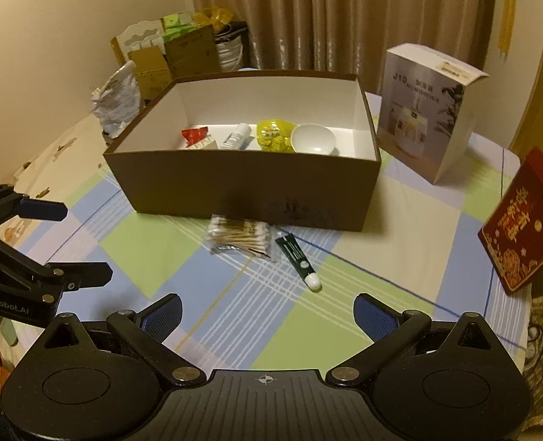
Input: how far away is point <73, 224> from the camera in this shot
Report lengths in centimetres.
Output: About 39.3 centimetres from the camera.
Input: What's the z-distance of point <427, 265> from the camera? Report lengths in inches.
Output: Close to 11.8 inches.
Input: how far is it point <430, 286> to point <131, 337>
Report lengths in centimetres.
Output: roughly 32.2 centimetres
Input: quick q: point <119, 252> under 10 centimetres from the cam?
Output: no
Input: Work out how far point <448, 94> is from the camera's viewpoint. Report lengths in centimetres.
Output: It's about 27.6 centimetres away.
